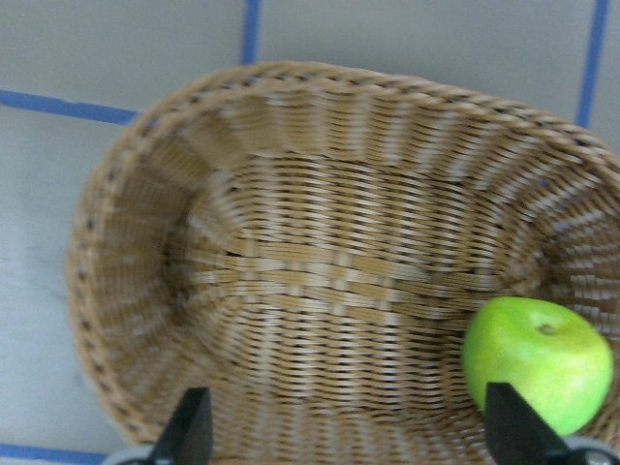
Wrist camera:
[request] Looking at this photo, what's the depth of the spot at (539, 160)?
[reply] Its depth is about 10.5in.
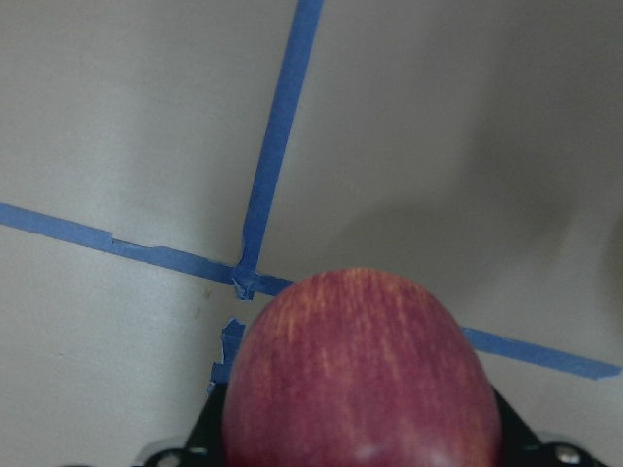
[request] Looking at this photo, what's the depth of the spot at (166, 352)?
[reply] Its depth is about 8.7in.
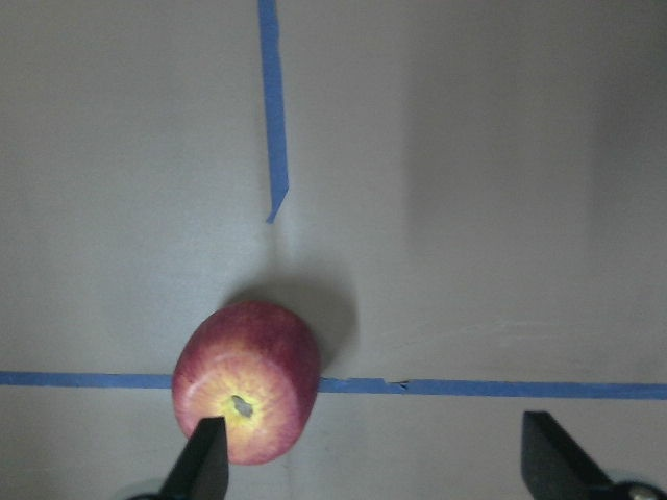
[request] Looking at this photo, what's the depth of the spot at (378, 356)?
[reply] Its depth is about 10.9in.
